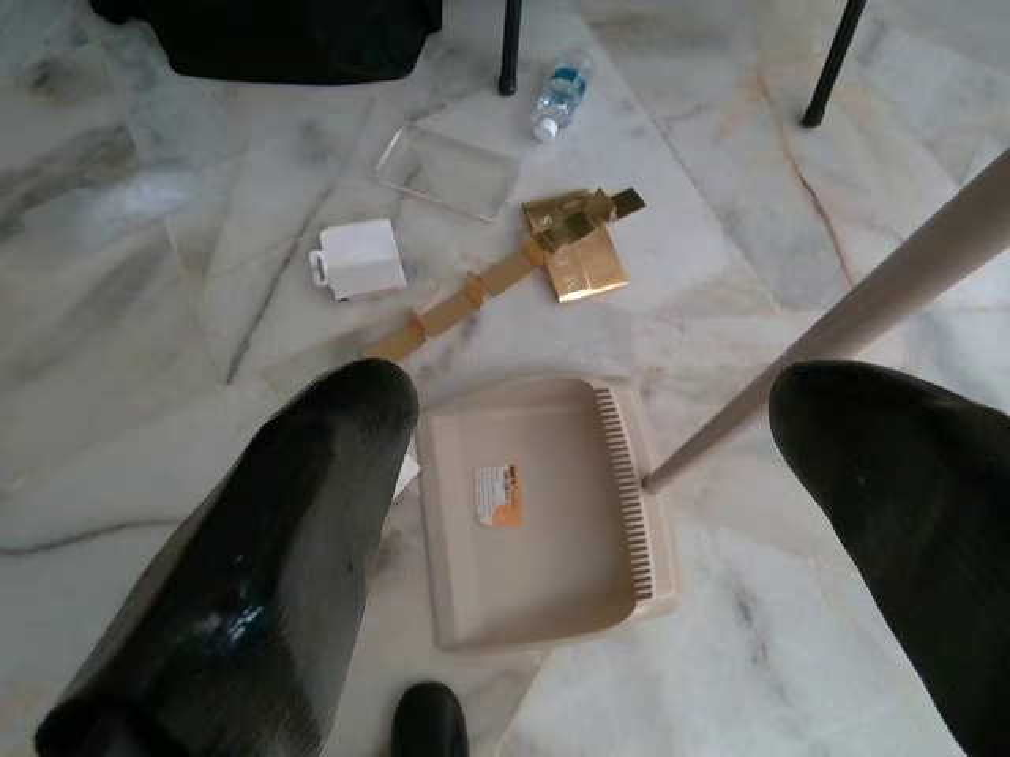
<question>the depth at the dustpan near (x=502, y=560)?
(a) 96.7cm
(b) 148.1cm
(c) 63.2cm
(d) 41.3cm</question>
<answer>c</answer>
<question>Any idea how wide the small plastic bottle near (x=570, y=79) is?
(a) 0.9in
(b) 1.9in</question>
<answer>b</answer>
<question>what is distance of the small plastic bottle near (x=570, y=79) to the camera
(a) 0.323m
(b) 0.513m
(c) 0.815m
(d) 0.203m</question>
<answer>c</answer>
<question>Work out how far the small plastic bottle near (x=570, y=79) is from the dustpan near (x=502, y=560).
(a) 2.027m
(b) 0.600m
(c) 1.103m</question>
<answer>b</answer>
